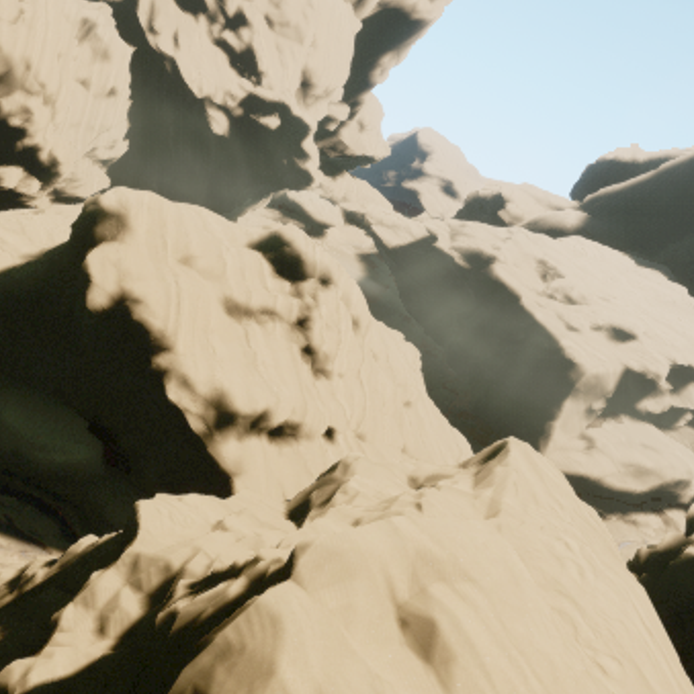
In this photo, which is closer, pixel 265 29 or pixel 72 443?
pixel 72 443

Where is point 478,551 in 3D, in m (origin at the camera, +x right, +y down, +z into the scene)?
(1.94, 3.13, 10.70)

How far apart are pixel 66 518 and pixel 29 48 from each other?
105 ft

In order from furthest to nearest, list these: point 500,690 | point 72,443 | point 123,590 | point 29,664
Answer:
point 72,443, point 123,590, point 29,664, point 500,690

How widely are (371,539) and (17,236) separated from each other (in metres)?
26.1

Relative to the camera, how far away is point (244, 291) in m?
26.2

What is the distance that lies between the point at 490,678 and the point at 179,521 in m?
8.51

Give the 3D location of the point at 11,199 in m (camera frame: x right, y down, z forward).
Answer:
(-25.32, -11.12, 45.81)

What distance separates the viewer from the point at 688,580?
21631 mm

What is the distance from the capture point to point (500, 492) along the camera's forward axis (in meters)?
15.7

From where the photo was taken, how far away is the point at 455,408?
57.6 meters

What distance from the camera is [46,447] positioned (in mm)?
23819

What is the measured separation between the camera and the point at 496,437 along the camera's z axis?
52376mm

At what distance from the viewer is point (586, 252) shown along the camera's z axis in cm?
6749

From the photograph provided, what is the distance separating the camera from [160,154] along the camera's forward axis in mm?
56601

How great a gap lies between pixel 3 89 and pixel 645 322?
5154cm

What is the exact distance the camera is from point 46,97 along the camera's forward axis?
42.7 meters

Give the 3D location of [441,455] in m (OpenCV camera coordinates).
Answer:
(4.80, 5.73, 36.73)

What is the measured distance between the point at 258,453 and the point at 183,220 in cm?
976

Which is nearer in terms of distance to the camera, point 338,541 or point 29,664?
point 338,541

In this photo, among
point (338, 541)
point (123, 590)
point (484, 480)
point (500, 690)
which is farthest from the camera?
point (484, 480)

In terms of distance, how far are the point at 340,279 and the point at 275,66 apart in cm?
4062

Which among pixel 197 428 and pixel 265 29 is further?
pixel 265 29
